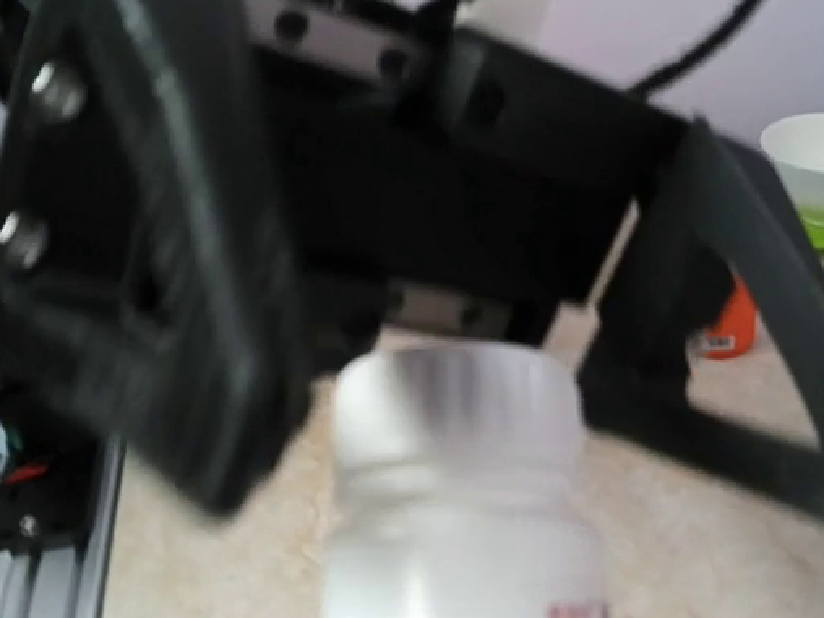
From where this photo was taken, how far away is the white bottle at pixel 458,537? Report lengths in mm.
It's about 78 mm away.

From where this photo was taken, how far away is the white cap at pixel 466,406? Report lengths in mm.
It's about 86 mm away.

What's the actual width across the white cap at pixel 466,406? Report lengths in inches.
It's about 0.5 in across.

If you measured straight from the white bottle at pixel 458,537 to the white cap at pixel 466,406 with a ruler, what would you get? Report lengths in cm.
I'd say 1.4 cm.

